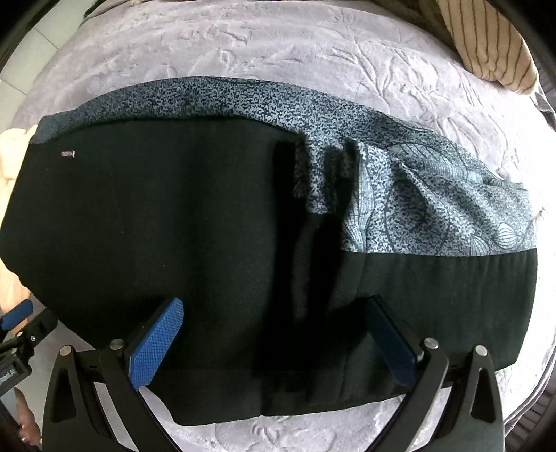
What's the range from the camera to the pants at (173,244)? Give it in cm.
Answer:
Roughly 10.4 cm.
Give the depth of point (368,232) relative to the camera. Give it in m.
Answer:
Roughly 0.092 m from the viewpoint.
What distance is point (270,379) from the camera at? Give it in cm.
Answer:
Approximately 10.1 cm.
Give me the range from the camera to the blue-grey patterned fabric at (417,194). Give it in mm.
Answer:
The depth is 91 mm.
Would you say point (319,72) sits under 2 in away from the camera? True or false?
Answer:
false
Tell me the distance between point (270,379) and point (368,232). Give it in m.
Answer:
Best guess: 0.095 m.
